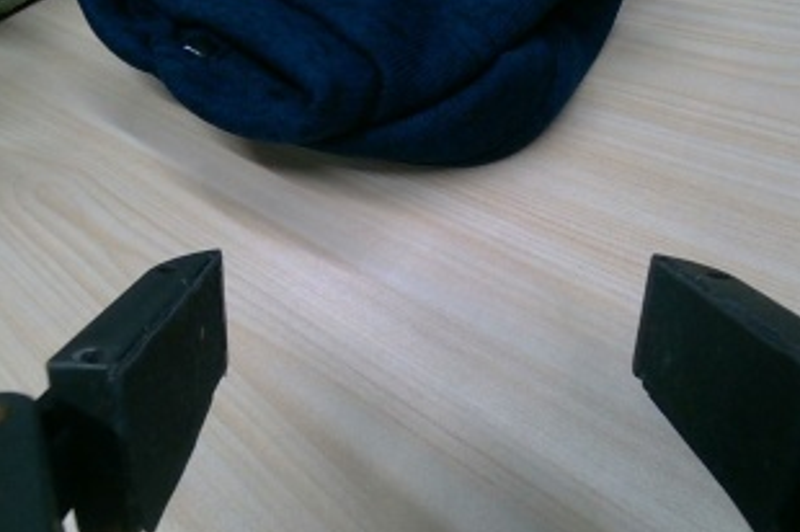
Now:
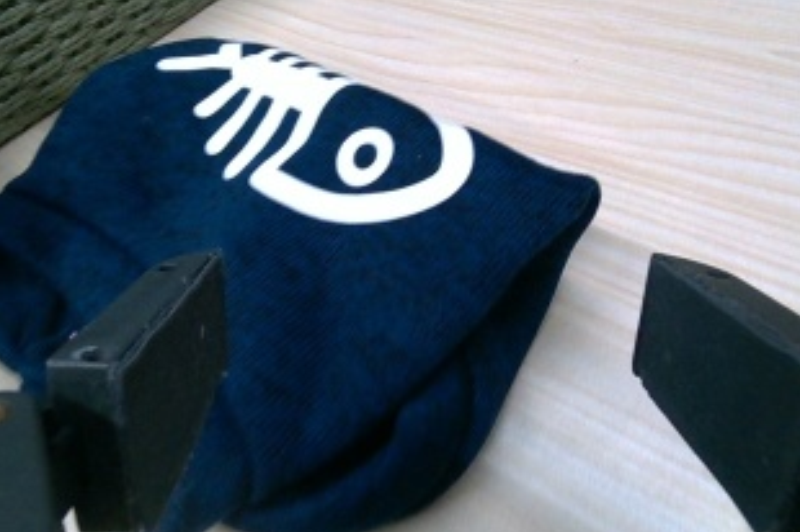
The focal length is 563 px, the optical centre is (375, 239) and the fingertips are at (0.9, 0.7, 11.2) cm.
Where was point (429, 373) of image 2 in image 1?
[526, 28]
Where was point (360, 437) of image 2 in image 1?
[467, 73]
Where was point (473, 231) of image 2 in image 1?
out of view
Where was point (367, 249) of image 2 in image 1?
out of view
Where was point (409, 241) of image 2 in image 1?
out of view
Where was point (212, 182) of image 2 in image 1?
out of view
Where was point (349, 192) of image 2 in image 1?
out of view
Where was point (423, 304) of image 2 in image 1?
out of view
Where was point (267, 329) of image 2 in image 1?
out of view
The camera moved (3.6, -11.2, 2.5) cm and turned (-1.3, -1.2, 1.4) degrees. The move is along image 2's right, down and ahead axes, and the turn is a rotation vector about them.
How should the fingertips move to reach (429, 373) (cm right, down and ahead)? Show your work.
In image 1: (526, 28)
Lens distortion: small
Corrected for the turn = (526, 28) rotated by (1.3, 1.2, -1.4) degrees = (535, 8)
Shift in y = 8 - 373 = -365 px
Pixels from centre = 8 - 239 = -231 px
Depth = (focal length * move down - pixels from centre * move ahead) / shift = (563 * (-11.2) - (-231) * 2.5) / (-365) = (-6305.6 - (-577.5)) / (-365) = -5728.1 / (-365) = 15.7 cm
Right of the camera = (x - centre x) * depth / focal length = (429 - 375) * 15.7 / 563 = 1.5 cm
Down from the camera = (y - centre y) * depth / focal length = (373 - 239) * 15.7 / 563 = 3.7 cm
Offset = (right, down, depth) - fingertips = (1.5, 3.7, 15.7) - (0.9, 0.7, 11.2) = (0.6, 3.0, 4.5) cm
Between the fingers? no
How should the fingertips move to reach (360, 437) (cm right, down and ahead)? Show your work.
In image 1: (467, 73)
Lens distortion: small
Corrected for the turn = (467, 73) rotated by (1.3, 1.2, -1.4) degrees = (476, 56)
Shift in y = 56 - 437 = -381 px
Pixels from centre = 56 - 239 = -183 px
Depth = (focal length * move down - pixels from centre * move ahead) / shift = (563 * (-11.2) - (-183) * 2.5) / (-381) = (-6305.6 - (-457.5)) / (-381) = -5848.1 / (-381) = 15.3 cm
Right of the camera = (x - centre x) * depth / focal length = (360 - 375) * 15.3 / 563 = -0.4 cm
Down from the camera = (y - centre y) * depth / focal length = (437 - 239) * 15.3 / 563 = 5.4 cm
Offset = (right, down, depth) - fingertips = (-0.4, 5.4, 15.3) - (0.9, 0.7, 11.2) = (-1.3, 4.7, 4.1) cm
Between the fingers? no
